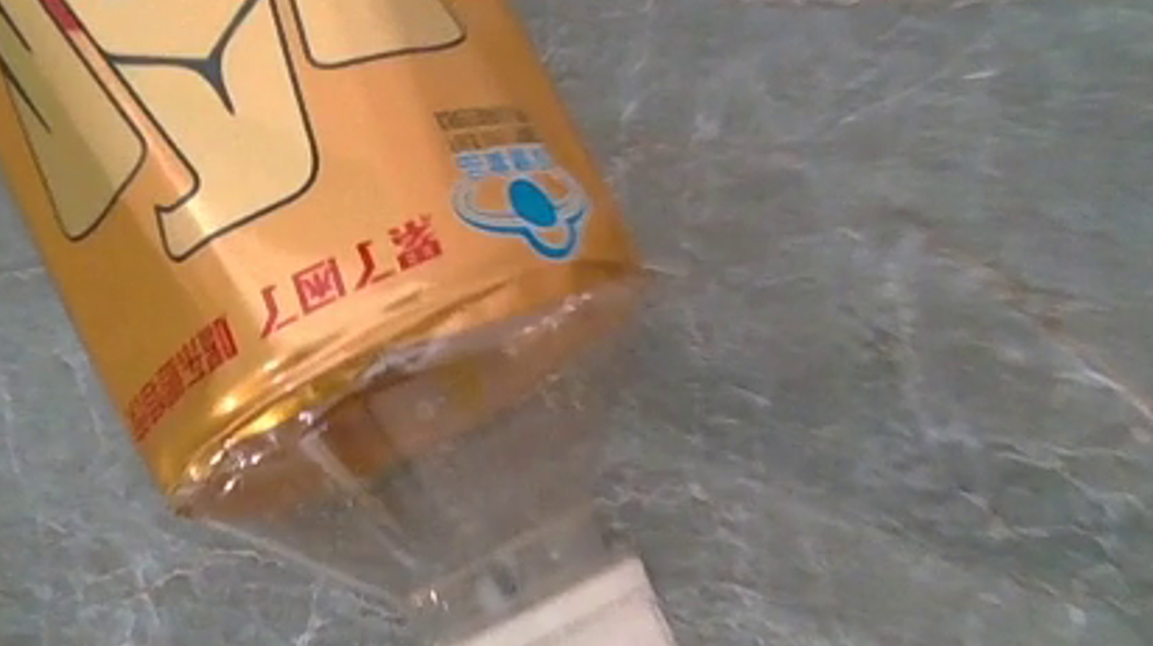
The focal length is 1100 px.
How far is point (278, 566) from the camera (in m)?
0.168
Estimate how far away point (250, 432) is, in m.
0.111
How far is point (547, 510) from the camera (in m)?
0.123
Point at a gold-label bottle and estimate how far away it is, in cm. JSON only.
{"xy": [309, 146], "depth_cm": 10.9}
